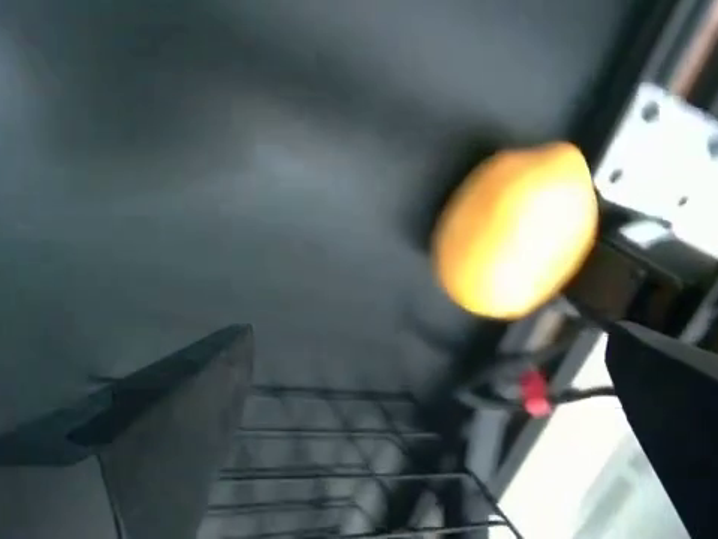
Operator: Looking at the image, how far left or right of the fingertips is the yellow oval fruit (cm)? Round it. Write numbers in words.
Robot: Right three centimetres.
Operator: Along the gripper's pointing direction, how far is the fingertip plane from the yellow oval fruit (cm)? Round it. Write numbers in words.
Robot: Nine centimetres.
